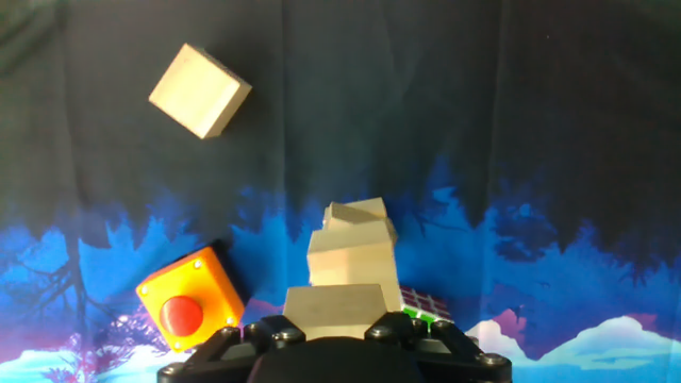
1. Not the pixel distance, the real one: how far is the point at 659,295 from the point at 468,96? Answer in a sentence.
The straight-line distance between the point at 659,295 and the point at 468,96 is 307mm.
2. what depth is the point at 16,72 at
Answer in a sentence.
The range from the camera to the point at 16,72 is 487mm.
3. I want to know how far the point at 468,96 is from the camera. Answer in a sentence.
The point at 468,96 has a depth from the camera of 492mm.
4. The point at 558,34: more than 1000mm from the lens or not?
no
